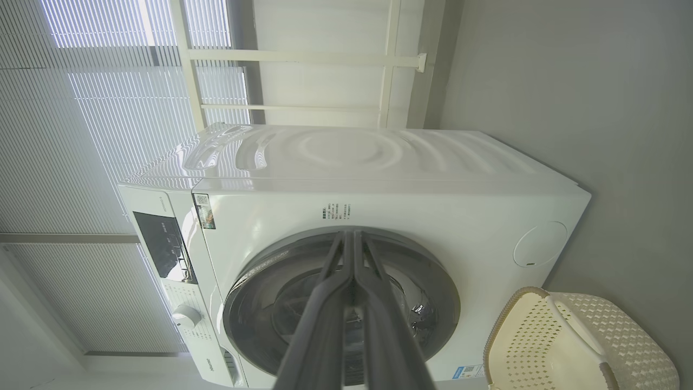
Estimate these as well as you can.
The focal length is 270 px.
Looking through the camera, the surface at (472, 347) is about 67cm away.
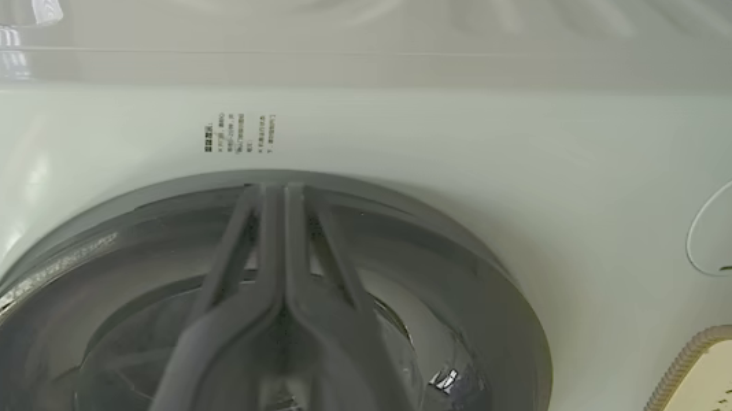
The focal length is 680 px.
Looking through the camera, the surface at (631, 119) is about 48cm away.
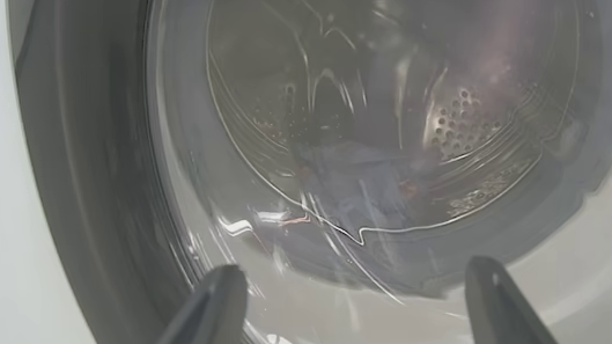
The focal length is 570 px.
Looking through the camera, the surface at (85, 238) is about 39cm away.
